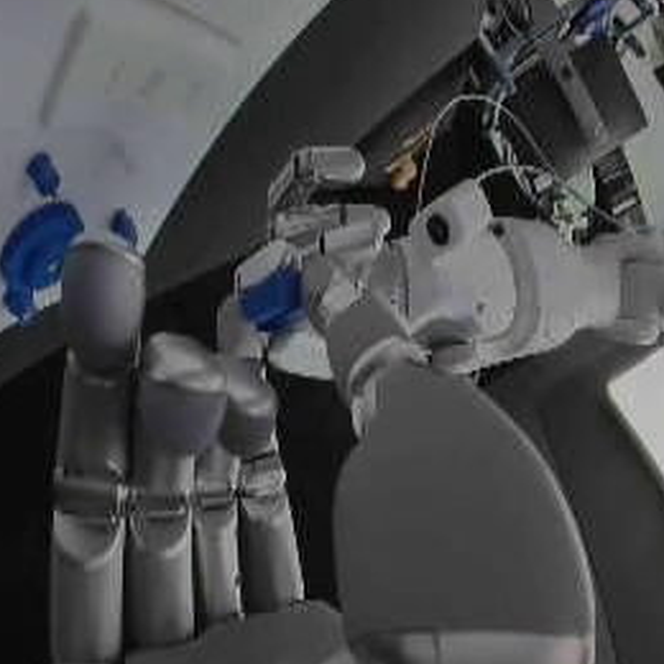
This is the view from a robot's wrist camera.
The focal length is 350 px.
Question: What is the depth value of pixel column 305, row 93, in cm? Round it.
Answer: Estimated at 33 centimeters.

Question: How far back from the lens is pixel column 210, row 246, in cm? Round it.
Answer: About 52 centimeters from the camera.

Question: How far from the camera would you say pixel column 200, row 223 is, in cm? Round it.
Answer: Somewhere near 42 centimeters.

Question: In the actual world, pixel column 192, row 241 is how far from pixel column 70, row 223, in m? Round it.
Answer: It comes to 0.27 meters.

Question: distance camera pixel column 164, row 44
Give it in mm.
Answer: It's roughly 144 millimeters from the lens.

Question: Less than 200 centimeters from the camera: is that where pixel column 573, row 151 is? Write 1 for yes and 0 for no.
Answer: 1

